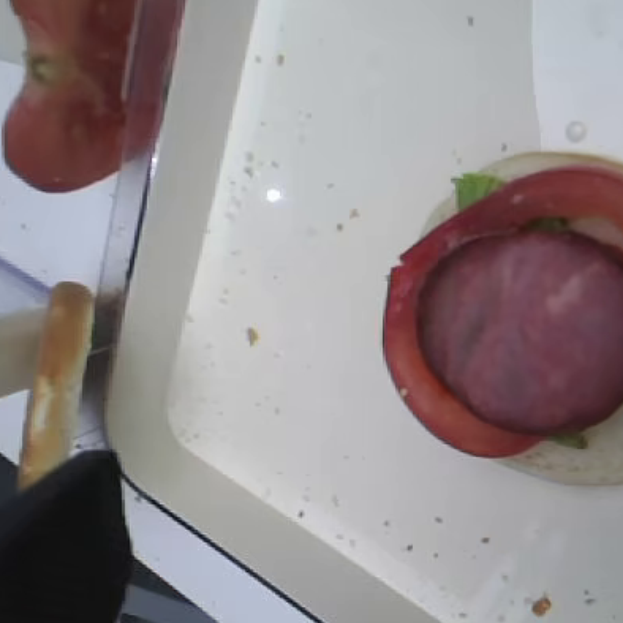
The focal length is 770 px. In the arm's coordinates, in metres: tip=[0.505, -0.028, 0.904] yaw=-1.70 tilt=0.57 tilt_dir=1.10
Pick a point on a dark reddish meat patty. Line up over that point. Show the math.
Dark reddish meat patty: at (536, 334)
Where the gripper would land: (569, 372)
Offset right in the image ≈ -0.009 m
Offset up in the image ≈ 0.009 m
Image right, in the arm's axes = (cos(yaw), sin(yaw)) = (cos(-1.70), sin(-1.70)) = (-0.129, -0.992)
Image up, in the arm's axes = (-sin(yaw), cos(yaw)) = (0.992, -0.129)
Move = offset right * image right + offset up * image up = -0.009 * (-0.129, -0.992) + 0.009 * (0.992, -0.129) = (0.010, 0.008) m
New position = tip + move = (0.505, -0.028) + (0.010, 0.008) = (0.515, -0.020) m
Length of the move = sqrt(0.010^2 + 0.008^2) = 0.013 m
Lined up before moving (within 0.02 m)? 0.013 < 0.02, so yes
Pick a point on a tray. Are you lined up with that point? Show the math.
Tray: at (396, 68)
Where the gripper would land: (569, 372)
Offset right in the image ≈ -0.070 m
Offset up in the image ≈ 0.079 m
Image right, in the arm's axes = (cos(yaw), sin(yaw)) = (cos(-1.70), sin(-1.70)) = (-0.129, -0.992)
Image up, in the arm's axes = (-sin(yaw), cos(yaw)) = (0.992, -0.129)
Move = offset right * image right + offset up * image up = -0.070 * (-0.129, -0.992) + 0.079 * (0.992, -0.129) = (0.087, 0.059) m
New position = tip + move = (0.505, -0.028) + (0.087, 0.059) = (0.592, 0.031) m
Length of the move = sqrt(0.087^2 + 0.059^2) = 0.105 m
Lined up (within 0.02 m)? 0.105 >= 0.02, so no
